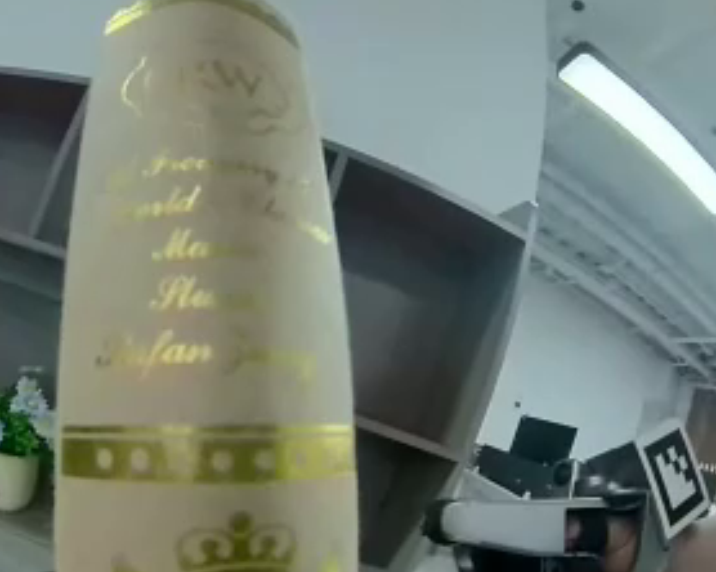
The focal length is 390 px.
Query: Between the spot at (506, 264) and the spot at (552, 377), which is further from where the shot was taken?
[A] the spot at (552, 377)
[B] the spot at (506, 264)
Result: [A]
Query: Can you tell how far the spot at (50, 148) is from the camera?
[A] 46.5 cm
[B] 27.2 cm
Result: [A]
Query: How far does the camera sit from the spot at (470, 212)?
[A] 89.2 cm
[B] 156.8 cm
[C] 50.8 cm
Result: [C]
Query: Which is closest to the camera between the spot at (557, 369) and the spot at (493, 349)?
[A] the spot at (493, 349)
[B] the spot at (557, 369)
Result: [A]
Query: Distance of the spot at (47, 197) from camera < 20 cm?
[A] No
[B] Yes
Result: [A]
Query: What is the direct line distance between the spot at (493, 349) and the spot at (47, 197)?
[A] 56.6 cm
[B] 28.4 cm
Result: [A]
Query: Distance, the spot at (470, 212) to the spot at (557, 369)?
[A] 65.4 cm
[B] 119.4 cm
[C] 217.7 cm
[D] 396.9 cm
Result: [D]
